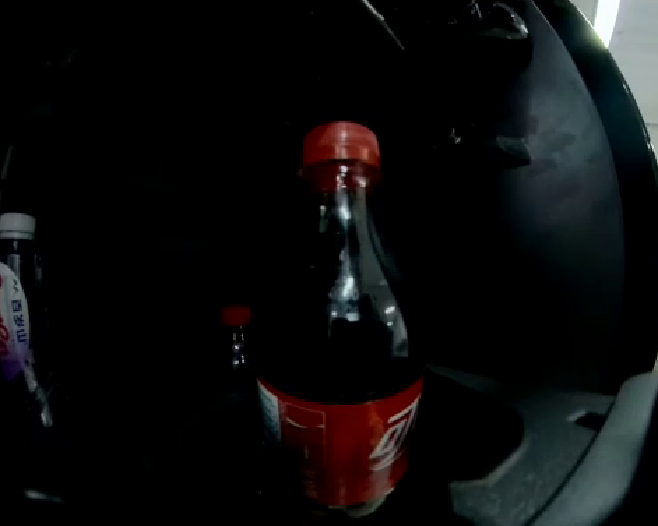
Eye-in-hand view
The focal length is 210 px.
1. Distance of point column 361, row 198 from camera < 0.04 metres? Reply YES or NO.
NO
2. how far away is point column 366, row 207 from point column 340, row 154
Point column 340, row 154 and point column 366, row 207 are 0.024 metres apart.
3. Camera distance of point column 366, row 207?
The depth of point column 366, row 207 is 0.084 metres.
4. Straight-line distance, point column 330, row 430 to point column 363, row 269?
Taking depth into account, point column 330, row 430 and point column 363, row 269 are 0.059 metres apart.
